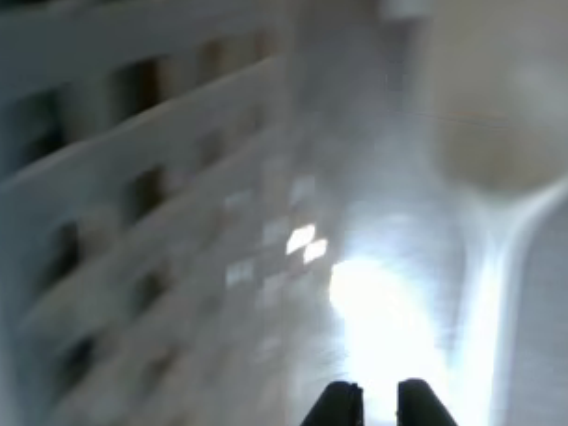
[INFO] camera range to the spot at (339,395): 9 centimetres
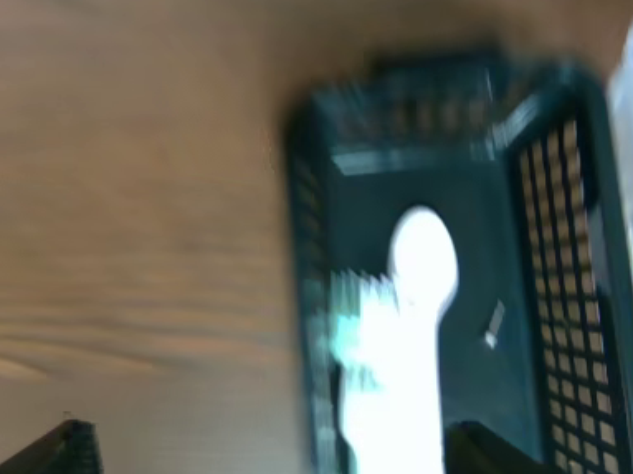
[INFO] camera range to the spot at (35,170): 32 centimetres
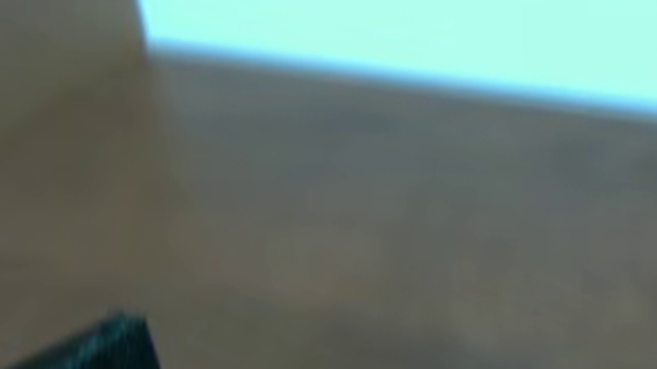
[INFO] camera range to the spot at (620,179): 60 centimetres
